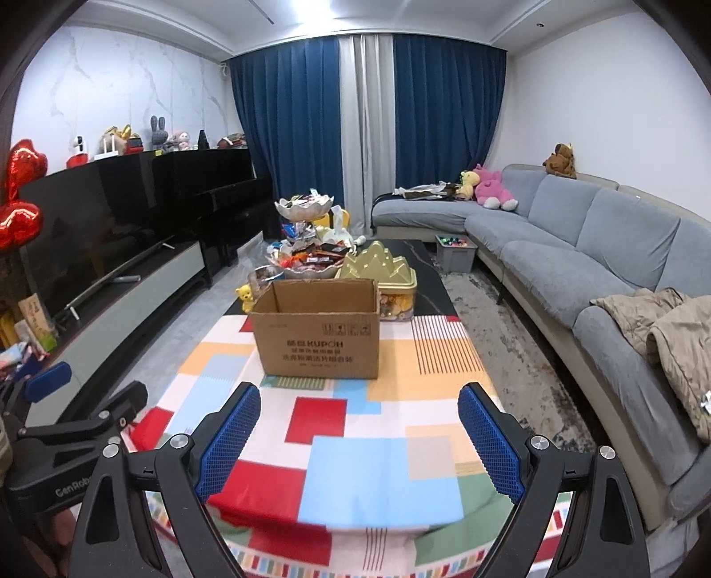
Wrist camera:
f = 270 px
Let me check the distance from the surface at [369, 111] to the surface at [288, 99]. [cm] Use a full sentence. The 3D distance between the surface at [369, 111] and the surface at [288, 99] comes to 87 cm.
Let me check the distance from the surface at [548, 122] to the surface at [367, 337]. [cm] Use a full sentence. The 3D distance between the surface at [548, 122] and the surface at [367, 337] comes to 268 cm.
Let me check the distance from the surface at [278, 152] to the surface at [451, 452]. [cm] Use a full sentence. The 3D distance between the surface at [278, 152] and the surface at [451, 452] comes to 296 cm.
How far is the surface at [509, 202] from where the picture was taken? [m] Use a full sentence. From where the picture was taken, the surface at [509, 202] is about 2.02 m away.
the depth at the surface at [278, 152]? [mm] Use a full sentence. The camera sees the surface at [278, 152] at a depth of 2467 mm.
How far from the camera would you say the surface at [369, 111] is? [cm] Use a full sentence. Seen from the camera, the surface at [369, 111] lies at a depth of 229 cm.
